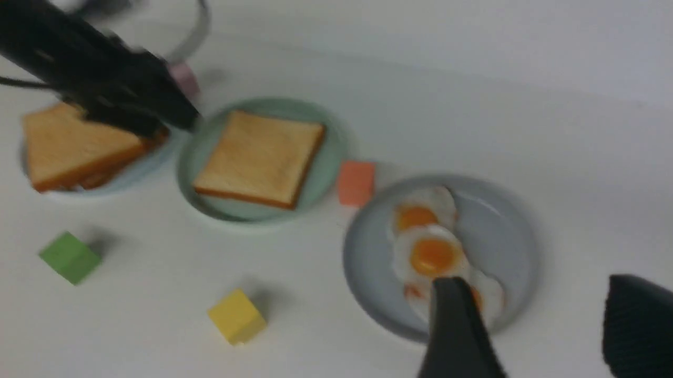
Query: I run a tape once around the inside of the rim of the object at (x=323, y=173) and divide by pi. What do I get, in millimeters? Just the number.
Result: 175
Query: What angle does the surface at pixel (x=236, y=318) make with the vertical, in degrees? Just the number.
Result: 89
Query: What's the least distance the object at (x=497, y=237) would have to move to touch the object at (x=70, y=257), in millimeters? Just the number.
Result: 248
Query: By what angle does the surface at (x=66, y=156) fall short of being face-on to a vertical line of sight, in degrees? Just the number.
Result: 7
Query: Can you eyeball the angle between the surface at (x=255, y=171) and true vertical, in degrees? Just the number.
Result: 84
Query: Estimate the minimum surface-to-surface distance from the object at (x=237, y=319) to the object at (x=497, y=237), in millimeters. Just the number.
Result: 84
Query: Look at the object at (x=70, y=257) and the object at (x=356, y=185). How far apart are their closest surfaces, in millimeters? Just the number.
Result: 250
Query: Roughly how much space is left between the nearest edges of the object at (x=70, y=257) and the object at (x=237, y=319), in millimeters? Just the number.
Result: 149
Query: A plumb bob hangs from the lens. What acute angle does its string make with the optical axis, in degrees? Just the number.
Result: 36
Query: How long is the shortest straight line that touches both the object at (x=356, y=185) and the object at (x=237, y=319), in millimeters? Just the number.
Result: 140
